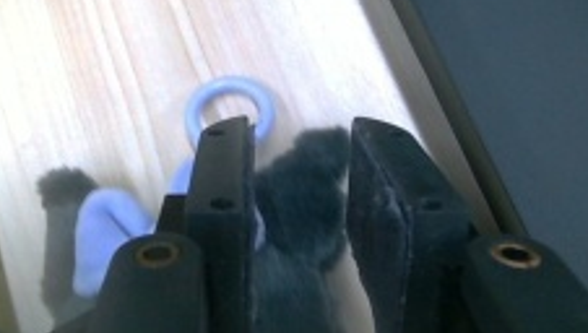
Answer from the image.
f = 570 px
The picture puts point (261, 133) at a depth of 6.8 inches.
As the crow flies, point (261, 133) to point (480, 201) is 2.6 inches.
The picture puts point (48, 180) at a depth of 7.1 inches.
From the lens, point (45, 71) is about 7.3 inches away.
Point (45, 152) is at a depth of 7.1 inches.
